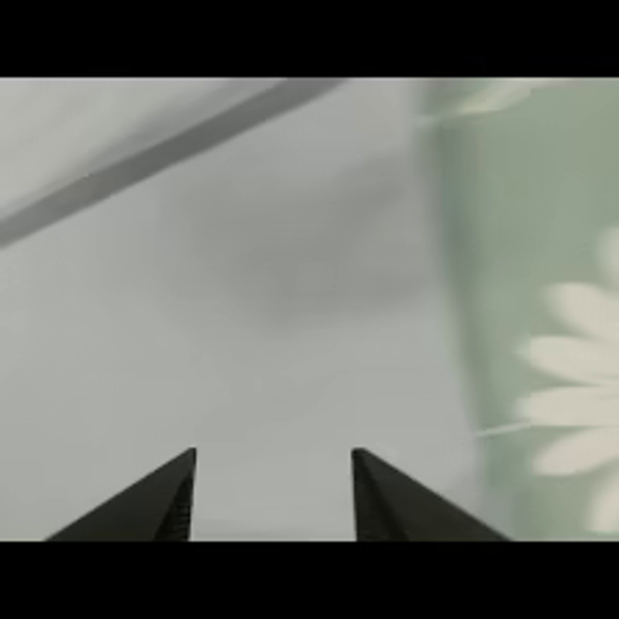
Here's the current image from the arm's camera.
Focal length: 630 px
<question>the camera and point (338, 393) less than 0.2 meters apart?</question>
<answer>No</answer>
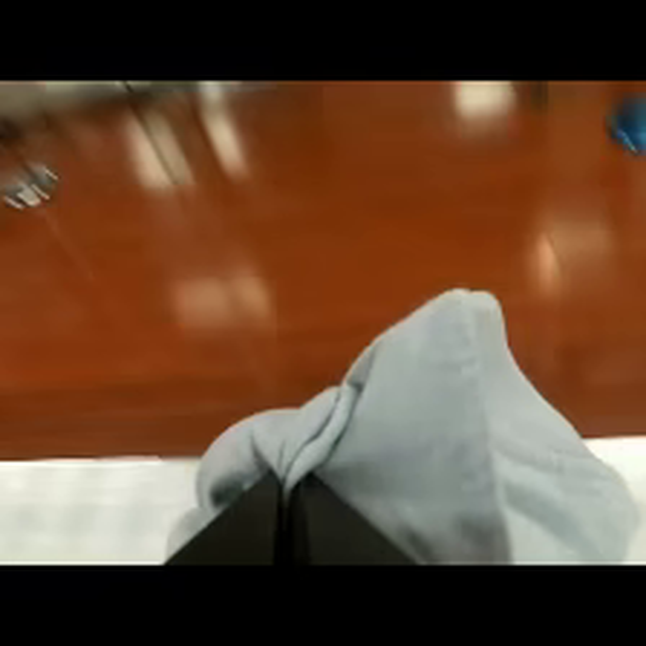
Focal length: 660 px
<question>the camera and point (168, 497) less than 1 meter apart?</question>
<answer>Yes</answer>
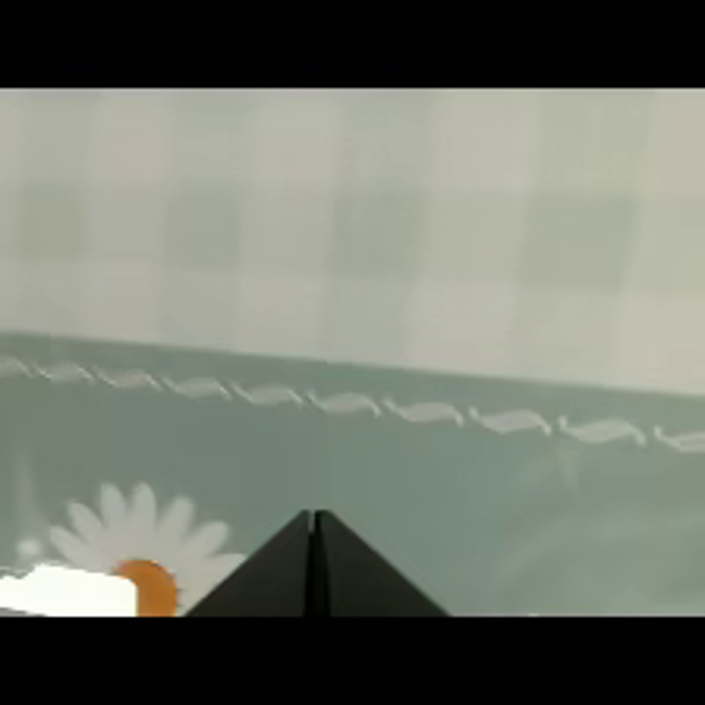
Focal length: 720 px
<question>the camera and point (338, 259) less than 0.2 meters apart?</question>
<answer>No</answer>
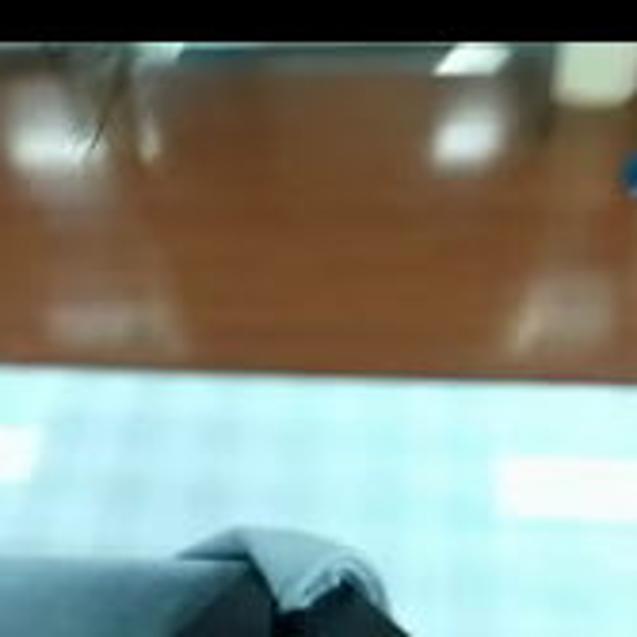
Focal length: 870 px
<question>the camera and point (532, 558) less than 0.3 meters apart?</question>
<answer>No</answer>
